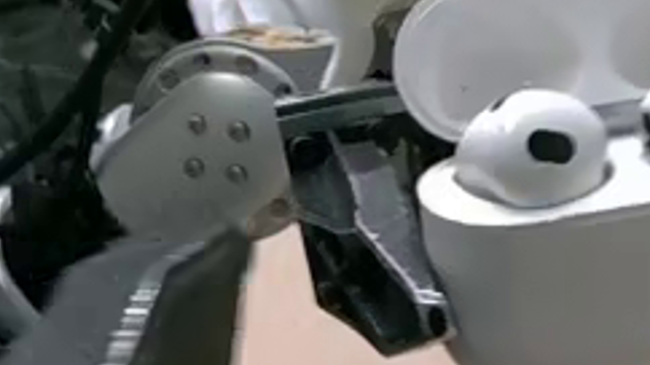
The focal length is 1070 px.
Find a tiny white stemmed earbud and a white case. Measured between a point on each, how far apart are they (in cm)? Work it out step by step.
Tiny white stemmed earbud: at (530, 151), depth ≈ 12.3 cm
White case: at (643, 277), depth ≈ 12.8 cm
Gap in the image plane ≈ 2.0 cm
Depth gap = 12.8 - 12.3 = 0.5 cm
Distance = sqrt(gap in the image plane^2 + depth gap^2) = sqrt(2.0^2 + 0.5^2) = 2.1 cm
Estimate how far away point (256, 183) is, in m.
0.28
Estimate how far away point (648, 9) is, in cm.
14.0
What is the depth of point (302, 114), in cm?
18.0
